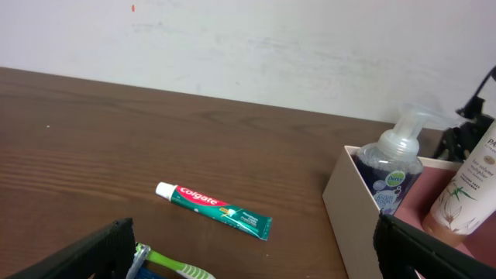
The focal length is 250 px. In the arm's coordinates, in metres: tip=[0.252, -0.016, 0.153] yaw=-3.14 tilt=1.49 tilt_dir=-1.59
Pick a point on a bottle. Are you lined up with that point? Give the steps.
Bottle: at (395, 167)
Where the gripper would land, going straight down: below the image
Gap right in the image ~ 0.181 m
Gap up in the image ~ 0.164 m
Image right, in the arm's axes = (cos(yaw), sin(yaw)) = (cos(-3.14), sin(-3.14)) = (-1.000, -0.002)
Image up, in the arm's axes = (-sin(yaw), cos(yaw)) = (0.002, -1.000)
Move = gap right * image right + gap up * image up = 0.181 * (-1.000, -0.002) + 0.164 * (0.002, -1.000) = (-0.181, -0.164) m
Target = tip + move = (0.252, -0.016) + (-0.181, -0.164) = (0.071, -0.180) m
Distance to move = sqrt((-0.181)**2 + (-0.164)**2) = 0.244 m
Lined up (within 0.02 m)? 0.244 >= 0.02, so no
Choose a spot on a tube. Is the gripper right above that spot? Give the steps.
Tube: at (465, 190)
Where the gripper would land, going straight down: below the image
Gap right in the image ~ 0.278 m
Gap up in the image ~ 0.161 m
Image right, in the arm's axes = (cos(yaw), sin(yaw)) = (cos(-3.14), sin(-3.14)) = (-1.000, -0.002)
Image up, in the arm's axes = (-sin(yaw), cos(yaw)) = (0.002, -1.000)
Move = gap right * image right + gap up * image up = 0.278 * (-1.000, -0.002) + 0.161 * (0.002, -1.000) = (-0.278, -0.162) m
Target = tip + move = (0.252, -0.016) + (-0.278, -0.162) = (-0.026, -0.178) m
Distance to move = sqrt((-0.278)**2 + (-0.162)**2) = 0.322 m
Lined up (within 0.02 m)? 0.322 >= 0.02, so no
